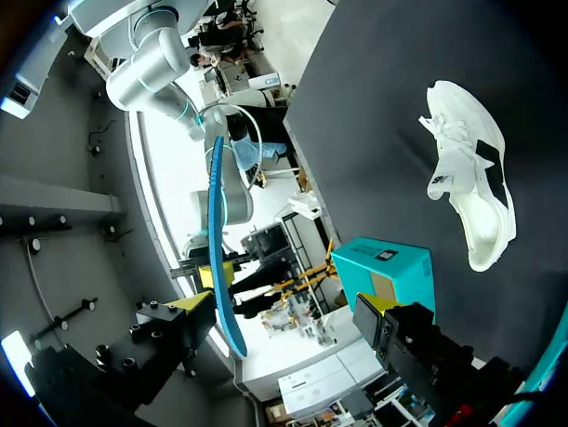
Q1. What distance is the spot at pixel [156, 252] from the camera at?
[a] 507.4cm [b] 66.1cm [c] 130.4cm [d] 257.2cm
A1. d

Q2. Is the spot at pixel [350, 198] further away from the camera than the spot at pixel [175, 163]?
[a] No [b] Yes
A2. a

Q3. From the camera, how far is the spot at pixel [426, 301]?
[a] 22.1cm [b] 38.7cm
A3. b

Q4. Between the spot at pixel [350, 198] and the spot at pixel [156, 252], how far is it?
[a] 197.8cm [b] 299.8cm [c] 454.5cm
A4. b

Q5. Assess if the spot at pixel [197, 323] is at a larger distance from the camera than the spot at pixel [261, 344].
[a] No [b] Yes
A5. a

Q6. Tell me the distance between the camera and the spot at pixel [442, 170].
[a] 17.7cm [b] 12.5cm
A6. a

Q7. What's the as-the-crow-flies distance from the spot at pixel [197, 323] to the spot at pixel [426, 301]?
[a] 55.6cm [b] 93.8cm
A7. a

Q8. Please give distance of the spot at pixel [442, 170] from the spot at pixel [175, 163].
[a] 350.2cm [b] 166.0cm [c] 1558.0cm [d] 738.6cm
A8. a

